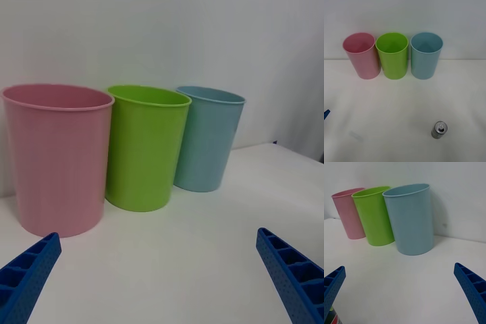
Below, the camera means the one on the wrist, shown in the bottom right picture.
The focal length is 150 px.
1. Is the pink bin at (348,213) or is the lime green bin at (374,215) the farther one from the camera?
The farther one is the pink bin.
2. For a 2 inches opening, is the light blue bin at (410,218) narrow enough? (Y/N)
N
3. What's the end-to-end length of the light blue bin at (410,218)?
That's around 10.5 inches.
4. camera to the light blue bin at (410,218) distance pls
Maybe 18.3 inches.
